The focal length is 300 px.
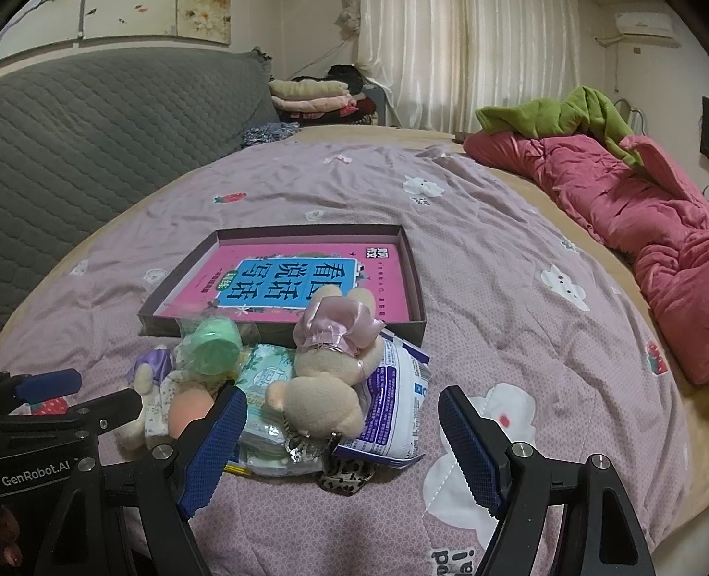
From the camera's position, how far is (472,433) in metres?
0.08

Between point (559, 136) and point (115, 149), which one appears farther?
point (559, 136)

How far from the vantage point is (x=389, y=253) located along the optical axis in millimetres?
414

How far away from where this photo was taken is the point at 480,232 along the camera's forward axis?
0.46 metres

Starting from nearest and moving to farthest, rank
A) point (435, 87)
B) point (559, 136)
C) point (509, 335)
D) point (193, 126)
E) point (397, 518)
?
point (397, 518) < point (509, 335) < point (559, 136) < point (193, 126) < point (435, 87)

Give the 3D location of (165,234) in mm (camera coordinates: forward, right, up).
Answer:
(483, -363, 111)

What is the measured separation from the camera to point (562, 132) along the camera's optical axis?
71.5 centimetres

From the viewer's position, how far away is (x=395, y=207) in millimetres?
509

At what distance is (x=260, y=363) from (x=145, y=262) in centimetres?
35.4

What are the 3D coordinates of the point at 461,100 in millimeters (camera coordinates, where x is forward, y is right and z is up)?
(2198, 985, 1734)

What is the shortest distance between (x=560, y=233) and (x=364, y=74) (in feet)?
8.36

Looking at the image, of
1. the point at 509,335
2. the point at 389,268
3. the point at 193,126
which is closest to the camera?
the point at 509,335

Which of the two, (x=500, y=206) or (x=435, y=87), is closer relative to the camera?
(x=500, y=206)

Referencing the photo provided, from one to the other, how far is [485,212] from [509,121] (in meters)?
0.57

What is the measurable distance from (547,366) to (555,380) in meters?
0.02

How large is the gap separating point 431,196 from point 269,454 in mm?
556

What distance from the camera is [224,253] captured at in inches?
17.01

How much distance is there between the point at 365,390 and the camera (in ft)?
0.61

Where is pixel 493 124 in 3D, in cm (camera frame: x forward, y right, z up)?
(85.2, 49.1, 58.7)

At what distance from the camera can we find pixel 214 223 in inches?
20.11

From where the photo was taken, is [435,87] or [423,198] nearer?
[423,198]

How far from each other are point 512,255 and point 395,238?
0.19 m

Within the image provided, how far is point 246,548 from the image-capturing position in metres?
0.13
